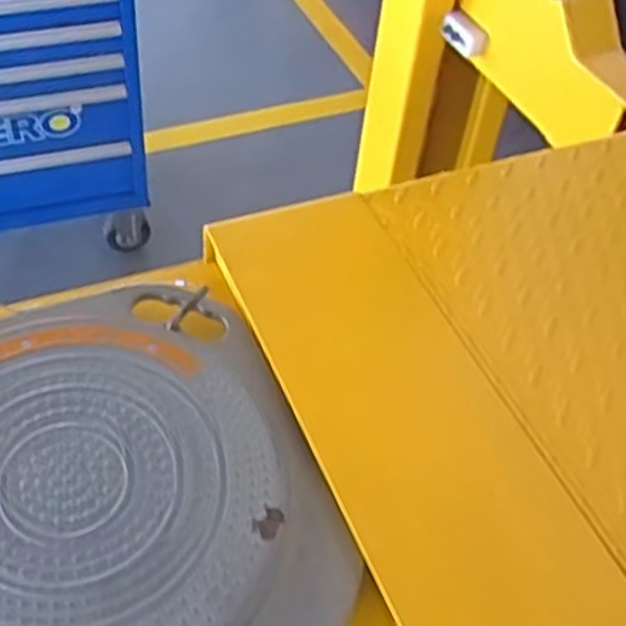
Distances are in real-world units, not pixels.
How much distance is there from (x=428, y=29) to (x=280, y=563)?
106.3cm

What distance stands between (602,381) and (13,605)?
51.5 cm

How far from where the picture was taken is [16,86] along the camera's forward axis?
1.855 meters

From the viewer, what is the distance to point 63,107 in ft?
6.279

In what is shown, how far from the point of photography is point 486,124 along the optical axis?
160.6cm

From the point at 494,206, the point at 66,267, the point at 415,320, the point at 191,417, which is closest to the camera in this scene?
the point at 191,417

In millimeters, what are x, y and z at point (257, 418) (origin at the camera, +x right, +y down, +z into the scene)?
(-46, 87, 694)

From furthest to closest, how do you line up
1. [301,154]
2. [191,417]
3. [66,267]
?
1. [66,267]
2. [301,154]
3. [191,417]

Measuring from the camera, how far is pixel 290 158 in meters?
2.024

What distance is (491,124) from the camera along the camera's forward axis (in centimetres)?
161.1

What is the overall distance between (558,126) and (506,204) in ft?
1.453

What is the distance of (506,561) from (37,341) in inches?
16.82

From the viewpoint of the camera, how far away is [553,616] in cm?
65.2

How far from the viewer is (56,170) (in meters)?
2.063

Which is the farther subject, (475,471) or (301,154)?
(301,154)

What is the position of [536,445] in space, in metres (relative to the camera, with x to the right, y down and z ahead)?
(0.181, 0.108, 0.713)

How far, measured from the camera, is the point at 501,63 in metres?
1.377

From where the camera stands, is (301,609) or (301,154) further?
(301,154)

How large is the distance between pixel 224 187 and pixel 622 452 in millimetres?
1541

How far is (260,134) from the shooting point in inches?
81.16

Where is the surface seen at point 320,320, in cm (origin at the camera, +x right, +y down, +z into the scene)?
(0.6, 0.7, 81.1)

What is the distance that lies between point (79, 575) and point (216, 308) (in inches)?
11.54

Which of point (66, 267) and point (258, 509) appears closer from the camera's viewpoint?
point (258, 509)
